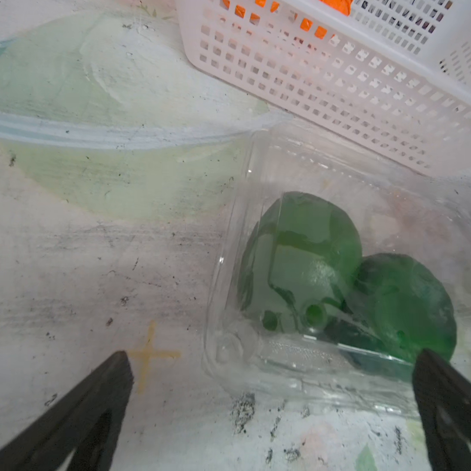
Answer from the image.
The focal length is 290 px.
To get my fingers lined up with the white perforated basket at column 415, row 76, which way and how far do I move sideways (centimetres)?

For the fingers to line up with the white perforated basket at column 415, row 76, the hand should shift 9.3 centimetres right.

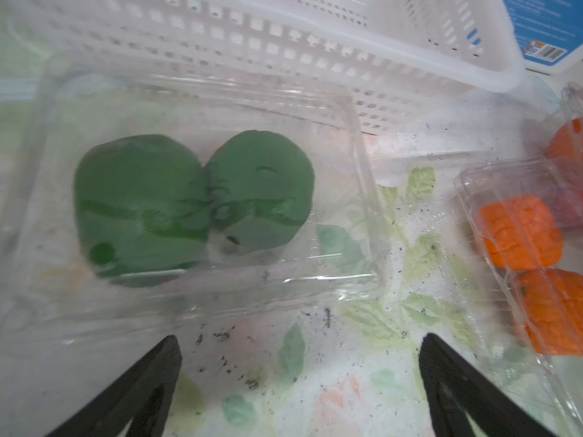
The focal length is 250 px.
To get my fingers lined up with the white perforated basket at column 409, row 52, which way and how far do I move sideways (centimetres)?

For the fingers to line up with the white perforated basket at column 409, row 52, the hand should shift 5.6 centimetres right.

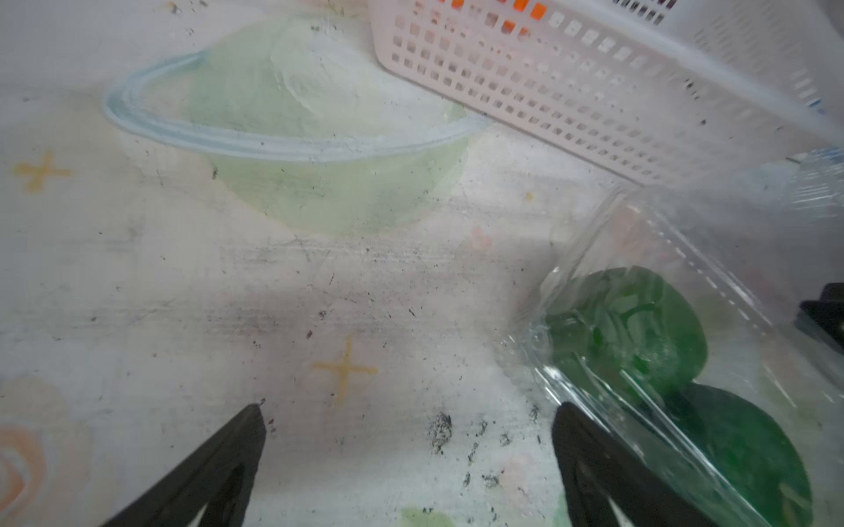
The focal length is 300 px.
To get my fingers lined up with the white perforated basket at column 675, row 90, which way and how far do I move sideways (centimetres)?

For the fingers to line up with the white perforated basket at column 675, row 90, the hand should shift 15.3 centimetres right.

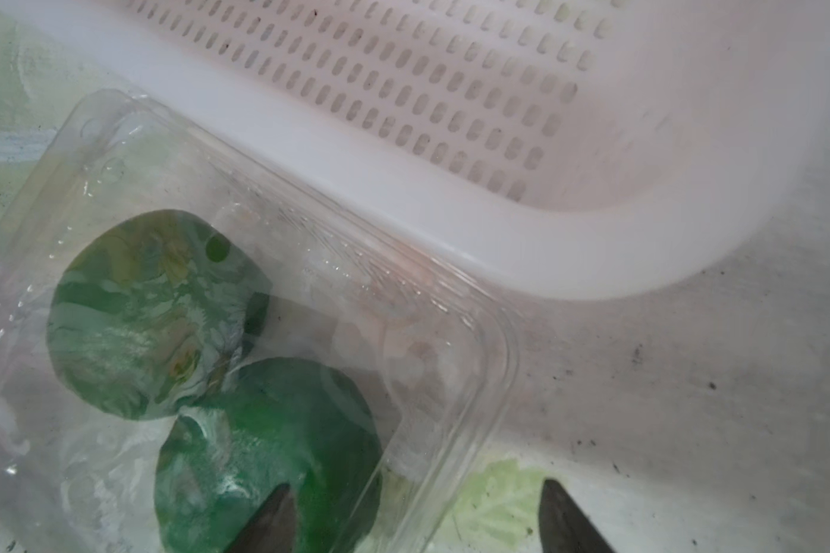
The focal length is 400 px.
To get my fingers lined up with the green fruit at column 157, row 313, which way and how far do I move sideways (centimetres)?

For the fingers to line up with the green fruit at column 157, row 313, the hand should shift 9.4 centimetres left.

